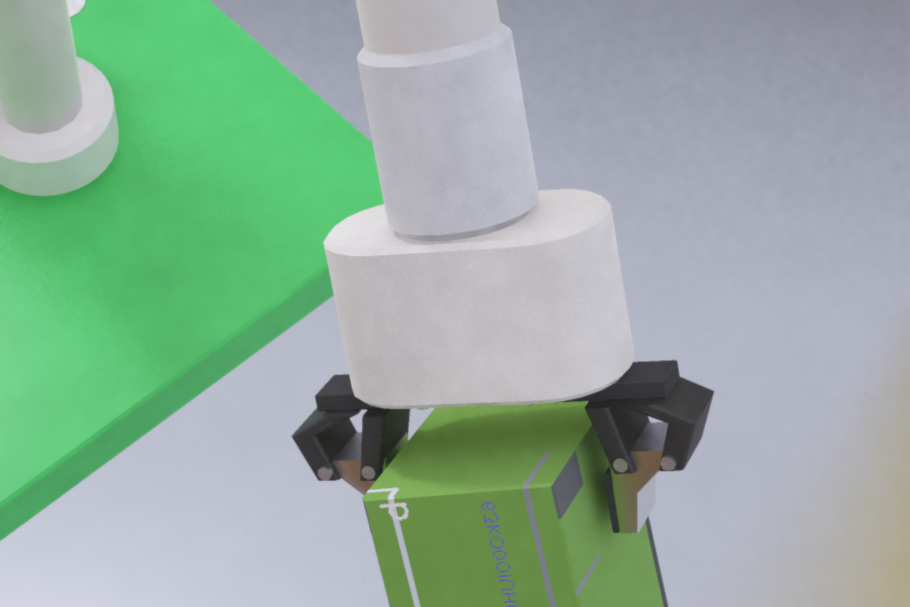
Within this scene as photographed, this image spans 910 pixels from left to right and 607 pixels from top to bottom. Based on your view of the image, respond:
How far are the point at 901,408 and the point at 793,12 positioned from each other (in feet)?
1.518

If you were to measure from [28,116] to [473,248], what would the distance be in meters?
0.565

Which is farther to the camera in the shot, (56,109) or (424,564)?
(56,109)

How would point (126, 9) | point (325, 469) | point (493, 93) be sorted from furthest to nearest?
point (126, 9)
point (325, 469)
point (493, 93)

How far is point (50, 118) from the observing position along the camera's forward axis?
1.309 metres

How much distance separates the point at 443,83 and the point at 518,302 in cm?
6.9

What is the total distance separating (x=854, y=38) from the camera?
2598 millimetres

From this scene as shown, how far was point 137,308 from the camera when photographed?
130.1 centimetres

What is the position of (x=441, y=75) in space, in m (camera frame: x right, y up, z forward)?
(-0.004, 0.066, 0.775)

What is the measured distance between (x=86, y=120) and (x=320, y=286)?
142 mm

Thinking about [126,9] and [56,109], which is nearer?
[56,109]

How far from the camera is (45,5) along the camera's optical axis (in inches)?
49.09

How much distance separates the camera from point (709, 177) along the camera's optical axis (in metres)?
2.499

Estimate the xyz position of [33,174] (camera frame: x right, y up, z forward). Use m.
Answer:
(-0.209, 0.064, 1.320)

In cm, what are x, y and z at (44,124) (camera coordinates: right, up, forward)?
(-20.2, 8.8, 131.2)

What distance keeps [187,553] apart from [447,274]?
4.943ft

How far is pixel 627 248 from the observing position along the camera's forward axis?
2452mm

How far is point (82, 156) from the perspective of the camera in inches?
51.99

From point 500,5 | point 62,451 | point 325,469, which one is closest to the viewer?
point 325,469

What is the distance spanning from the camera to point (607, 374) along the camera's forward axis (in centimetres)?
80.2

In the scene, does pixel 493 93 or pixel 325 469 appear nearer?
pixel 493 93

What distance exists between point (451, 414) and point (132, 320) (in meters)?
0.458

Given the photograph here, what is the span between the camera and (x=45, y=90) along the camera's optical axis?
129.2cm
